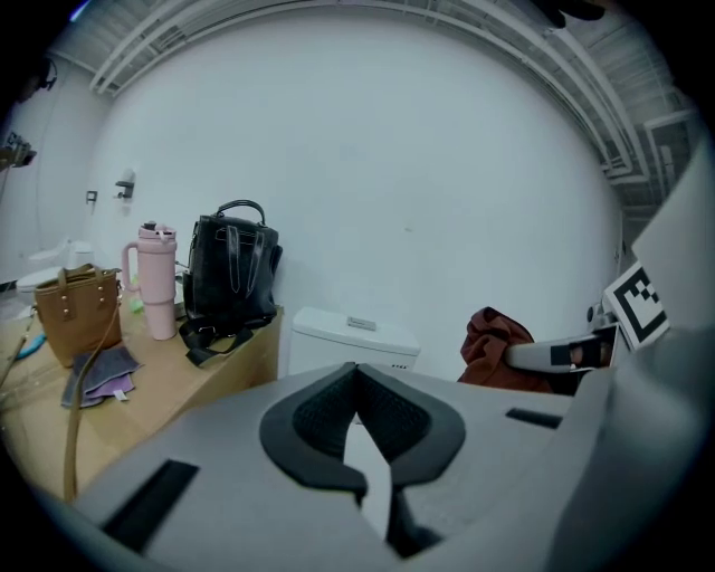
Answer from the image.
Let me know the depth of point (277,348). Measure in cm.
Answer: 61.0 cm.
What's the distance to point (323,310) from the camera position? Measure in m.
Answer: 0.626 m.
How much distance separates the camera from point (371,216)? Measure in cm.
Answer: 57.2 cm.
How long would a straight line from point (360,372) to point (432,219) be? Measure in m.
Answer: 0.630 m.
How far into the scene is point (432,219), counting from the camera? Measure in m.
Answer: 0.574 m.
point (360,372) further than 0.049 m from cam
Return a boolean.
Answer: True
